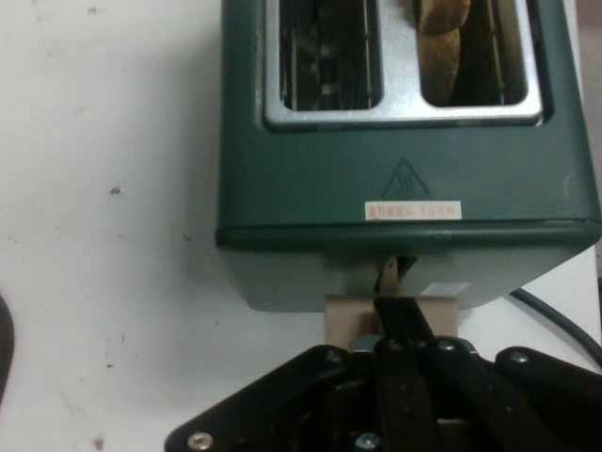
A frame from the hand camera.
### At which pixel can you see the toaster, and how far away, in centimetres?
(405,179), 18.7 centimetres

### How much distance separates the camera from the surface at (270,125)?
The camera sees the surface at (270,125) at a depth of 19.3 centimetres.

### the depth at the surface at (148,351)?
Looking through the camera, the surface at (148,351) is about 33.2 centimetres away.

